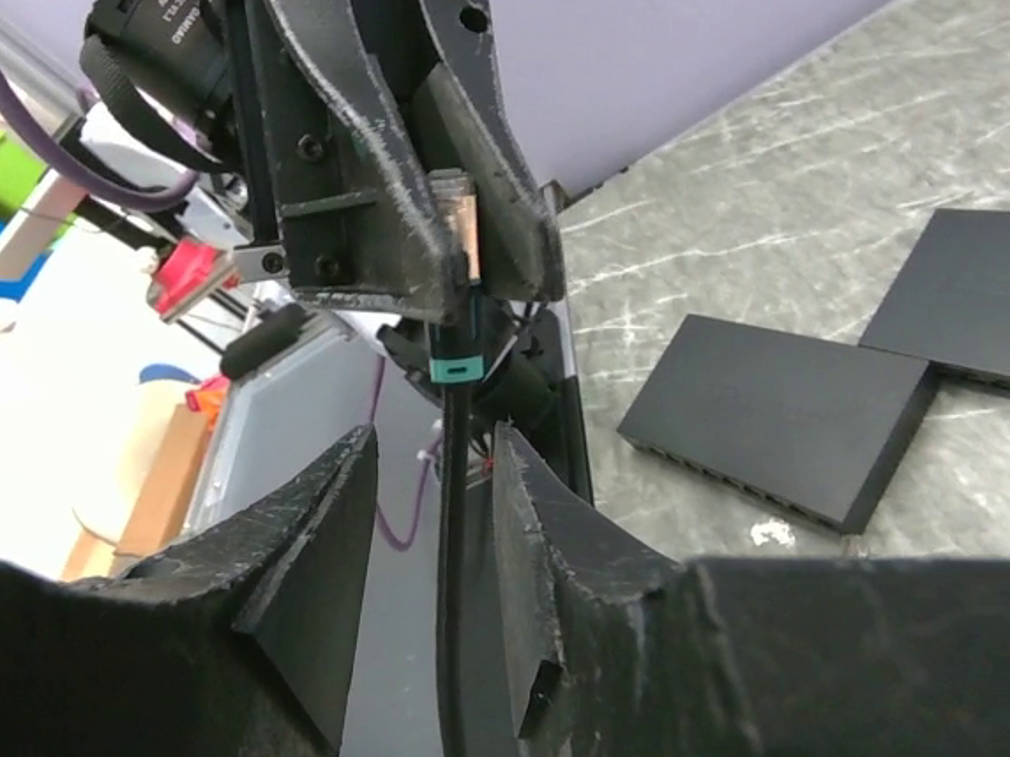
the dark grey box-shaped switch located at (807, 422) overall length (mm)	157
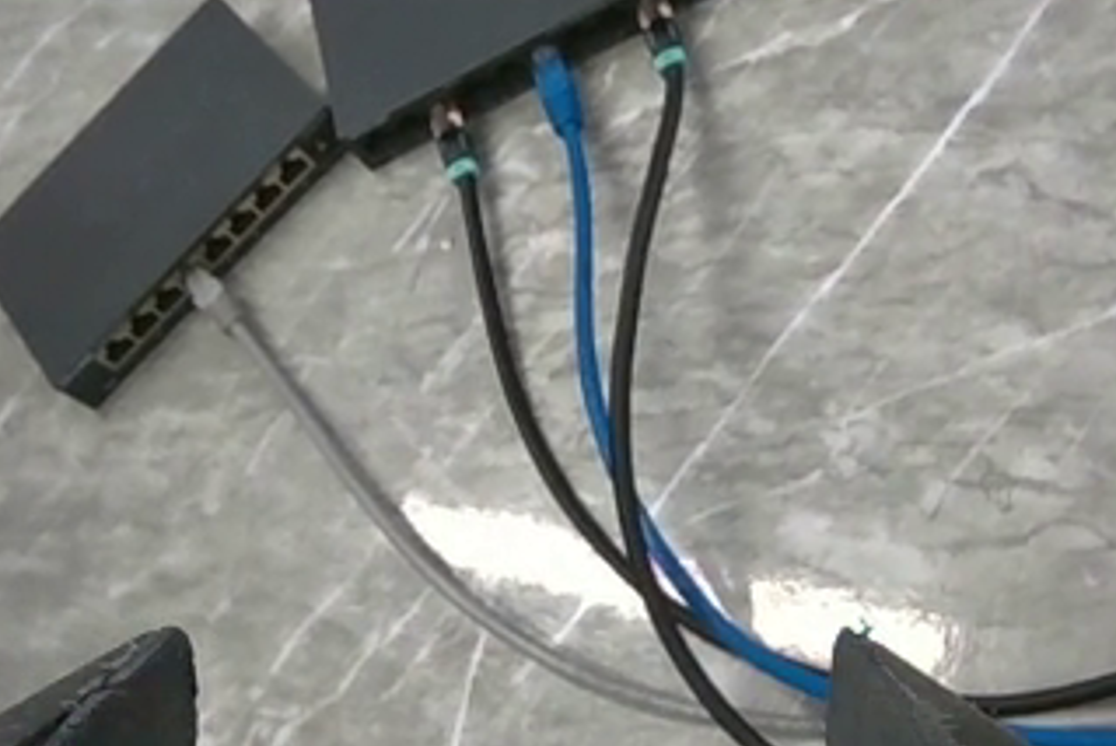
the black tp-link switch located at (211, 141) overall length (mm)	158
